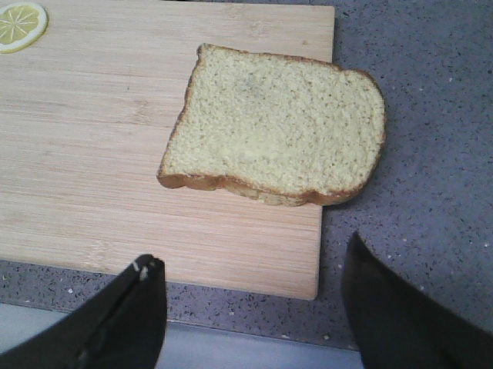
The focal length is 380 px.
how much left or right till im lined up with the light wooden cutting board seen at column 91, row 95
a. 5.0in right
b. 5.0in left
Answer:
b.
